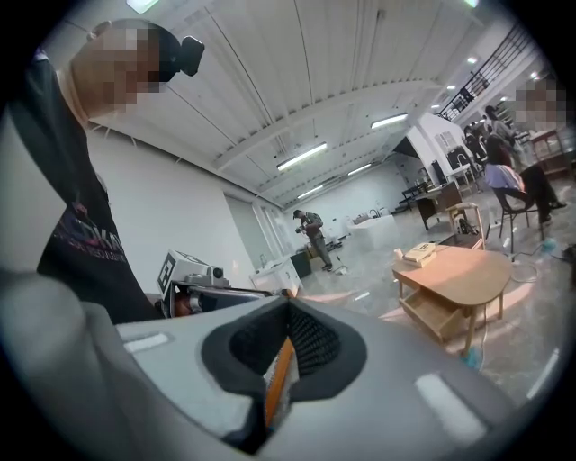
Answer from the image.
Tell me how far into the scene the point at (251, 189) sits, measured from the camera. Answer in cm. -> Approximately 362.5 cm.
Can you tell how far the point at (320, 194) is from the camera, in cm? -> About 498.1 cm.
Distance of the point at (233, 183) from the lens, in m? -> Roughly 3.155 m from the viewpoint.
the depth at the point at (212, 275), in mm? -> Its depth is about 192 mm.
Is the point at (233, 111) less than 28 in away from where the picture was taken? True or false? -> false
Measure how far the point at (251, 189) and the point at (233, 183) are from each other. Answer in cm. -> Close to 58.2 cm.
